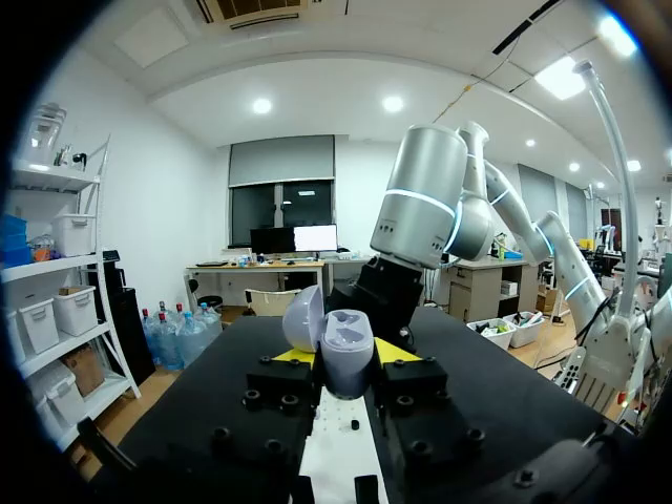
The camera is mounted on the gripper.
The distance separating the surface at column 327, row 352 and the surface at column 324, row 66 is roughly 2.1 metres.
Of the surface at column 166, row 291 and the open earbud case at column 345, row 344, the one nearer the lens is the open earbud case at column 345, row 344.
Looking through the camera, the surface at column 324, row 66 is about 1.4 metres away.
